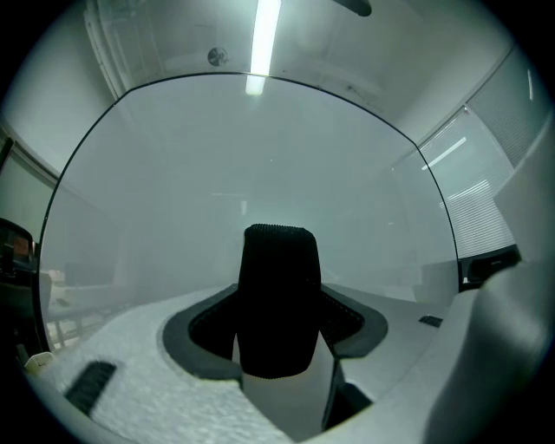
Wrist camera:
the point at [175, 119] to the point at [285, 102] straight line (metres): 0.20
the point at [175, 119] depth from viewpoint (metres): 0.15
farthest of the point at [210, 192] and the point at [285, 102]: point at [285, 102]
